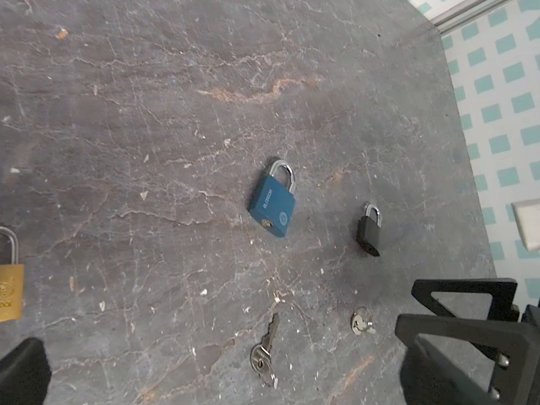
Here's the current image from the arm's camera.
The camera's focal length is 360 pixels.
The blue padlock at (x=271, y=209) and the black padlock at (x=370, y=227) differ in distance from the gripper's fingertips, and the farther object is the black padlock.
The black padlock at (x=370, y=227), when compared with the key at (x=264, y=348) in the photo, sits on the right.
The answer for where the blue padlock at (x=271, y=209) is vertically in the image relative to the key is up.
